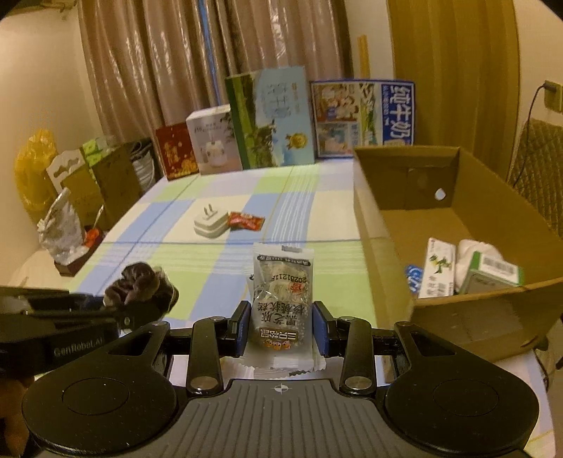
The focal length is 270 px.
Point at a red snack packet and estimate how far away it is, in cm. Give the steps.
Location: (239, 220)
Endpoints: (228, 219), (262, 224)
Size in pixels = √((262 - 228)² + (224 - 219)²) = 34 px
Actual size ≈ 6.7 cm
Depth = focal length × actual size / size in pixels = 270 × 6.7 / 34 = 53.2 cm
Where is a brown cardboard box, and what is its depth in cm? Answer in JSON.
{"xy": [497, 325], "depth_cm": 16.0}
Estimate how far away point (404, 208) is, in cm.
46.3
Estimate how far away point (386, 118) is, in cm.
60.1
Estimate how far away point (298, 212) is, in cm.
51.7
